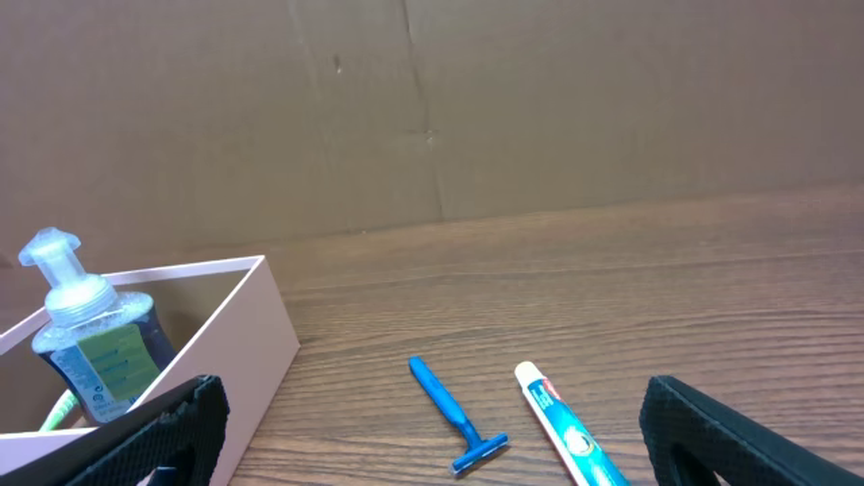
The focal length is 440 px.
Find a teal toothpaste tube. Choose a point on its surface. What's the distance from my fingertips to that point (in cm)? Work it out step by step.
Where the fingertips would meet: at (427, 402), depth ≈ 9.5 cm
Teal toothpaste tube: at (591, 456), depth ≈ 25.4 cm
Forward = object depth - fingertip depth = 25.4 - 9.5 = 15.9 cm
Right of the fingertips ≈ 9.6 cm
Down from the fingertips ≈ 9.1 cm
Distance = √(forward² + right² + down²) = √(15.9² + 9.6² + 9.1²) = 20.7 cm
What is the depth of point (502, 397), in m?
0.33
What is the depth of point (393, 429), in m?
0.32
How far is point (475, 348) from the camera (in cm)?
38.6
